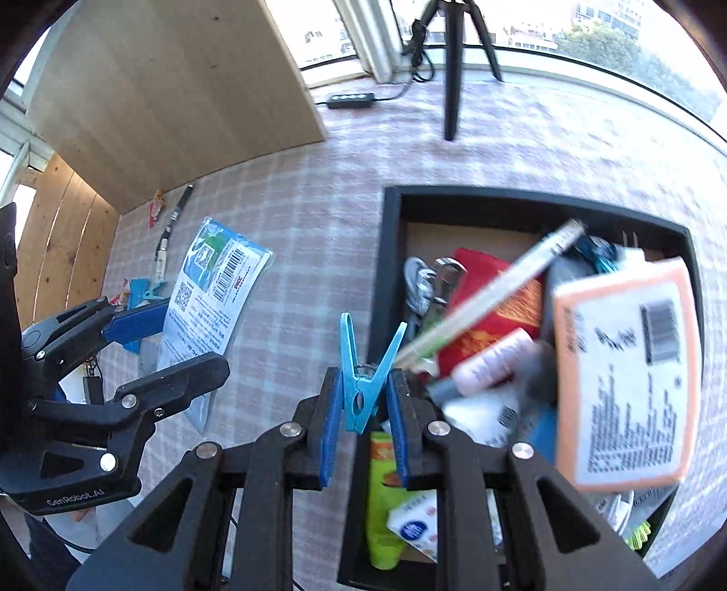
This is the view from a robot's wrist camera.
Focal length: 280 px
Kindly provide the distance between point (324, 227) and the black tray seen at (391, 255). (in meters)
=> I'd say 0.102 m.
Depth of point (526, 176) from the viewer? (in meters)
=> Depth: 0.233 m.
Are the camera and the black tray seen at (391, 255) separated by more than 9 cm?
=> Yes
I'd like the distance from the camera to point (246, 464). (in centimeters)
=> About 6.5 cm.
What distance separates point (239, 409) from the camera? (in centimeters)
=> Depth: 26.9 cm.
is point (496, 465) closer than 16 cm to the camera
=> Yes
